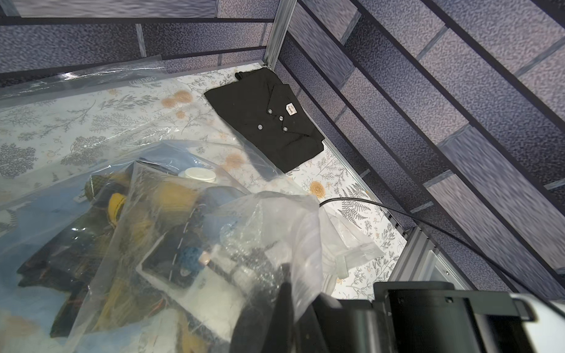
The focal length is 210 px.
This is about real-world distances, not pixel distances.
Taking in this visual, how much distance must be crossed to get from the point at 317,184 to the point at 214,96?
0.341 m

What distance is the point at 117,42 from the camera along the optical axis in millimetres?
433

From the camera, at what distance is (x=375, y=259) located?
504mm

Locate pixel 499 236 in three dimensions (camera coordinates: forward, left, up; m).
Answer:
(0.473, -0.513, -0.132)

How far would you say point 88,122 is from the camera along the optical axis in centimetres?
40.2

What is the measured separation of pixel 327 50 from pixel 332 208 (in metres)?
0.423

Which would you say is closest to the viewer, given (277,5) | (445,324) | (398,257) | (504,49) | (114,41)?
(445,324)

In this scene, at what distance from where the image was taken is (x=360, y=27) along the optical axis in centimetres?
50.7

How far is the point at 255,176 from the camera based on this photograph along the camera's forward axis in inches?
19.14

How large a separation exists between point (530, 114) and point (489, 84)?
0.084 m

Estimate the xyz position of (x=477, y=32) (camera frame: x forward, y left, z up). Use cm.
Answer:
(36.8, -36.3, 25.1)

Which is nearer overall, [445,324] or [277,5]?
[445,324]

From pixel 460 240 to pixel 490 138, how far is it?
10.51 inches

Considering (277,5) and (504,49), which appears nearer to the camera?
(504,49)

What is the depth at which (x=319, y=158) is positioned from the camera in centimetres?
59.1

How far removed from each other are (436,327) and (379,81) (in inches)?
21.52

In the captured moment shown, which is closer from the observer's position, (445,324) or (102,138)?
(445,324)

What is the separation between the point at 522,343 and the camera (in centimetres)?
11.4

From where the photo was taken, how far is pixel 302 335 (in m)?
0.066

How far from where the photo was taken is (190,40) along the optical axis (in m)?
0.529

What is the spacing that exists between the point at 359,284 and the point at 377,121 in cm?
39.8

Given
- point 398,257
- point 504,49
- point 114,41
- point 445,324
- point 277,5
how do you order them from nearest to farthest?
point 445,324, point 504,49, point 114,41, point 398,257, point 277,5

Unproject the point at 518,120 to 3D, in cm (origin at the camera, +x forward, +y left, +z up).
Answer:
(37.7, -45.0, 10.0)
